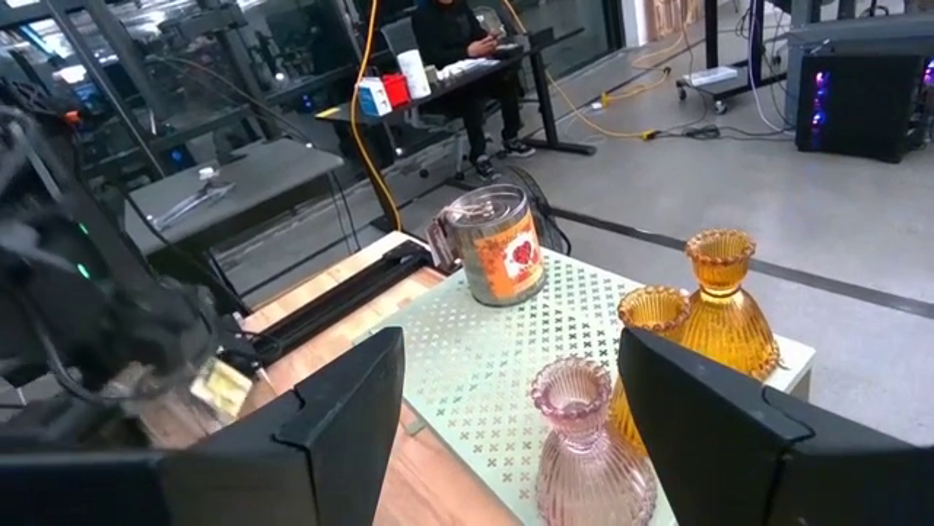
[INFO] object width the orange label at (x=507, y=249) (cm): 5.5
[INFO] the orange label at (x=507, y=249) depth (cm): 41.3
